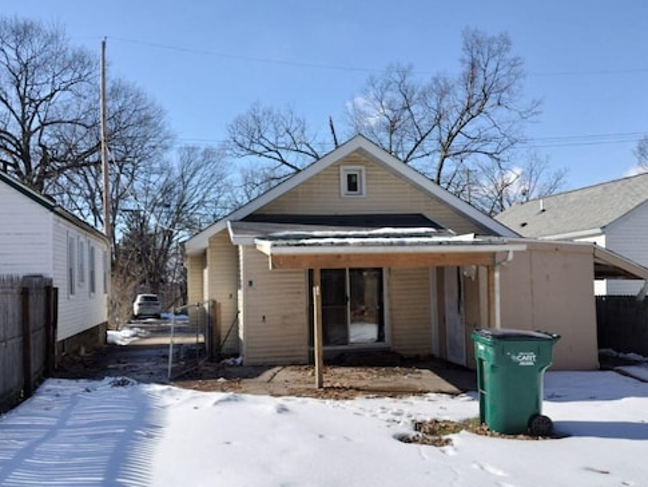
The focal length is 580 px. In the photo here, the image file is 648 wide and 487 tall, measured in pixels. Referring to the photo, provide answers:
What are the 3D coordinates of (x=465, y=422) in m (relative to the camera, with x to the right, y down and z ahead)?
(1.70, 2.15, 7.06)

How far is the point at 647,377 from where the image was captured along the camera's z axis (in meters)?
10.2

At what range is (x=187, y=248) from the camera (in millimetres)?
14547

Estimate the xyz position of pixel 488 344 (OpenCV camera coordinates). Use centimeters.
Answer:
(185, 114, 666)

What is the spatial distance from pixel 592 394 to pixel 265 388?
4975 millimetres

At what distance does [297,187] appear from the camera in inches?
521

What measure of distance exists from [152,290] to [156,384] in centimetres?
3426

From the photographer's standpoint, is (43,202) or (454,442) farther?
(43,202)

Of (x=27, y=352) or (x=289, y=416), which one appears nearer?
(x=289, y=416)

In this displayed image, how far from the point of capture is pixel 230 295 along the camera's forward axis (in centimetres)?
1388

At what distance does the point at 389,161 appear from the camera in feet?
43.8

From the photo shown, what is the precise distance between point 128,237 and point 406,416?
36.8 m

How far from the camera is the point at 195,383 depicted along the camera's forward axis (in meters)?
9.76

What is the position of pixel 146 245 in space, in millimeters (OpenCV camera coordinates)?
(-12786, 145, 41528)

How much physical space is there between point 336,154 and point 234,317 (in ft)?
14.8

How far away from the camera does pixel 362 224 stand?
1269 centimetres

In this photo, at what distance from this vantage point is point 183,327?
26879mm

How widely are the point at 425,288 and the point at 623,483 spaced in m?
8.08

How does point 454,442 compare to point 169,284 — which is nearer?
point 454,442

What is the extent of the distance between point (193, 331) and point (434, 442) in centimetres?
1897

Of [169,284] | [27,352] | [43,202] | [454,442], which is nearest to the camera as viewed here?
[454,442]

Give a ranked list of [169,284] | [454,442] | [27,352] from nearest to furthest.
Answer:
[454,442], [27,352], [169,284]

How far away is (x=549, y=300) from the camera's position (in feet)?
36.7
